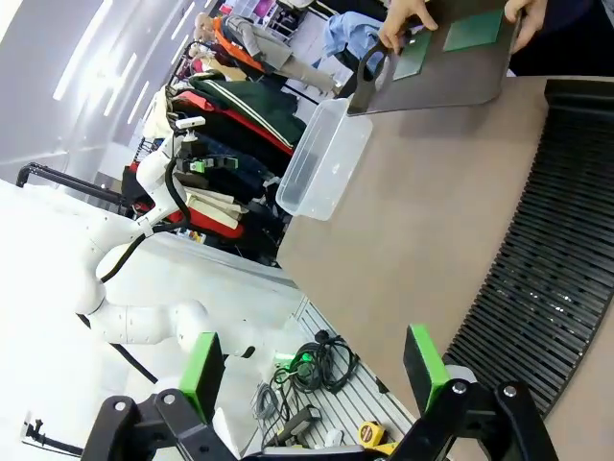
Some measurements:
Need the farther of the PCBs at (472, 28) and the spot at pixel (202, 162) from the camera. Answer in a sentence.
Given the PCBs at (472, 28) and the spot at pixel (202, 162), the farther one from the lens is the spot at pixel (202, 162).
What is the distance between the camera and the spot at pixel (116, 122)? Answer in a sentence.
The spot at pixel (116, 122) appears at a camera distance of 209.2 inches.
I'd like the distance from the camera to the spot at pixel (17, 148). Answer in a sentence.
From the lens, the spot at pixel (17, 148) is about 79.6 inches away.
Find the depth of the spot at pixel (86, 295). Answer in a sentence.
Judging by eye, the spot at pixel (86, 295) is 30.3 inches from the camera.
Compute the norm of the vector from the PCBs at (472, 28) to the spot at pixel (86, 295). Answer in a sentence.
The spot at pixel (86, 295) lies at a distance from the PCBs at (472, 28) of about 40.3 inches.
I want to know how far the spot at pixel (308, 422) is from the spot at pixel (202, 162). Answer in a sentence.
The vector from the spot at pixel (308, 422) to the spot at pixel (202, 162) has a length of 29.4 inches.
